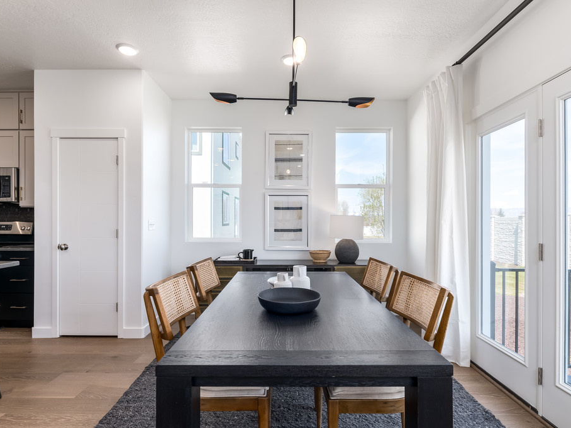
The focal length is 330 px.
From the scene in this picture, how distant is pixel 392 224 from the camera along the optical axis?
4171mm

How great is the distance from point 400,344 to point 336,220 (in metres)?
2.69

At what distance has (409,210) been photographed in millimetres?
4085

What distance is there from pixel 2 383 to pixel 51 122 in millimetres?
2387

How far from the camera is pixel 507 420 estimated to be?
1951 millimetres

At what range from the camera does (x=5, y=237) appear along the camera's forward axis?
13.4ft

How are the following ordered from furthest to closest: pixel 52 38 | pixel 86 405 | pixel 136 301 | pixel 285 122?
pixel 285 122
pixel 136 301
pixel 52 38
pixel 86 405

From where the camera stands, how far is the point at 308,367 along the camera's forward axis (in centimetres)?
100

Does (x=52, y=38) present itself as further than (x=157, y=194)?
No

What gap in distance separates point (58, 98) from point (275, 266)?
2.84 meters

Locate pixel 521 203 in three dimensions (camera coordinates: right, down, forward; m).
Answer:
(1.63, -0.07, 2.24)

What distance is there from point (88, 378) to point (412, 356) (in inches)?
100.0

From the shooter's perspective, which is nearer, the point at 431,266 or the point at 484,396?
the point at 484,396

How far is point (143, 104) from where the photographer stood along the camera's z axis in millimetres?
3387

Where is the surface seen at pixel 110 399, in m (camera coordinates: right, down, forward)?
(-1.17, 1.24, 2.23)

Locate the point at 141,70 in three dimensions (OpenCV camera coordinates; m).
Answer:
(-1.47, -1.46, 3.38)

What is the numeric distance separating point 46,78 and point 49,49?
54 centimetres

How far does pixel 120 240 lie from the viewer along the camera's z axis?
11.0 ft

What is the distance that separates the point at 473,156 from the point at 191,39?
101 inches

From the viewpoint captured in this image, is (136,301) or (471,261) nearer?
(471,261)

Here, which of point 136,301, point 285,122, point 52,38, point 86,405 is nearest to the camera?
point 86,405

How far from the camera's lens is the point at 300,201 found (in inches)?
166

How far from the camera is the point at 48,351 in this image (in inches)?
121
